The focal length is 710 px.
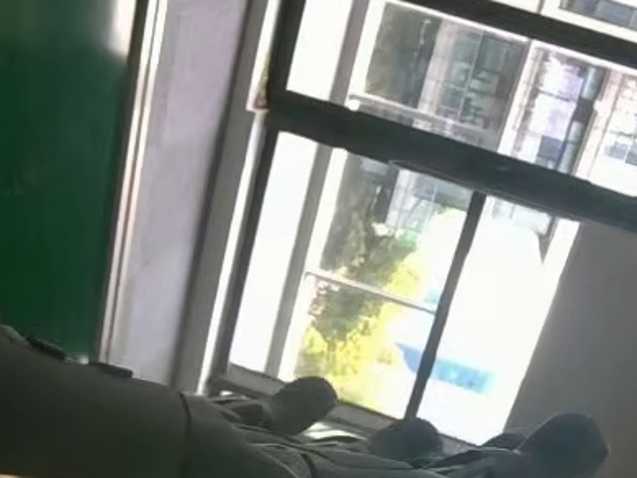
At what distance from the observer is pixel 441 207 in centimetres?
288.6

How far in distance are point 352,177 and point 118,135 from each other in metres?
2.181

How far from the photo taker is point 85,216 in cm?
81.9

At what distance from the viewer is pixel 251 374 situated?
3.296 m

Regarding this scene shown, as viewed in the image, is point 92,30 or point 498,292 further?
point 498,292

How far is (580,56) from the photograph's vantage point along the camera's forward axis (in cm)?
256.8

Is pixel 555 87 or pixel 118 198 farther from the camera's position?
pixel 555 87

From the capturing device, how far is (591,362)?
8.757 ft

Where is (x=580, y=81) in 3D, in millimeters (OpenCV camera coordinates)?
(998, -602, 2586)

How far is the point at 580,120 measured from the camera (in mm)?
2611

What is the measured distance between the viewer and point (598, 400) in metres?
2.684

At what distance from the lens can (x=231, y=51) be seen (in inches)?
102.04

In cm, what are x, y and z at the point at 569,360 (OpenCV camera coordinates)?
(99.9, 48.7, 269.4)

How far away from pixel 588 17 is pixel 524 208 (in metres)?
0.765

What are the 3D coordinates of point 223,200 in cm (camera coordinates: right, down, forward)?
(-35.7, -14.8, 282.4)

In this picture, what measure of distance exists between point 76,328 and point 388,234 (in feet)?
7.217

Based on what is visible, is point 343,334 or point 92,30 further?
point 343,334

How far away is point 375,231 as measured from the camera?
2.997 metres

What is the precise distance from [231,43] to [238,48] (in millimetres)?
63

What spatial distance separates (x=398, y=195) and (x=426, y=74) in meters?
0.505

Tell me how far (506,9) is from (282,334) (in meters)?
1.686
